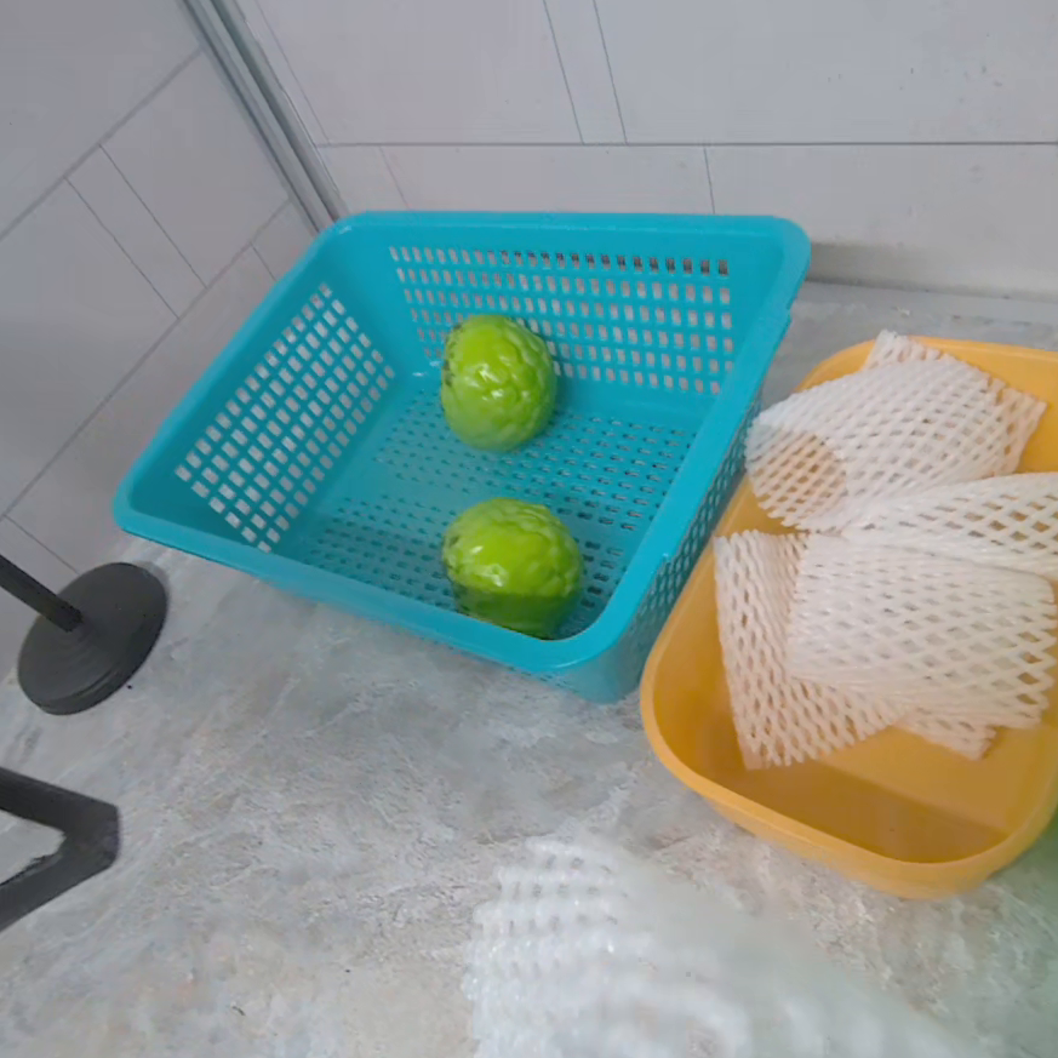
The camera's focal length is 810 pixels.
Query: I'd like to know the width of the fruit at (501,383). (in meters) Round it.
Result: 0.07 m
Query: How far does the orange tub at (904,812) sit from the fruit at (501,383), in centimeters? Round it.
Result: 32 cm
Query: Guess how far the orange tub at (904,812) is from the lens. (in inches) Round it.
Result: 14 in
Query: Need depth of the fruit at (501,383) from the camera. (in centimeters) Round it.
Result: 50 cm
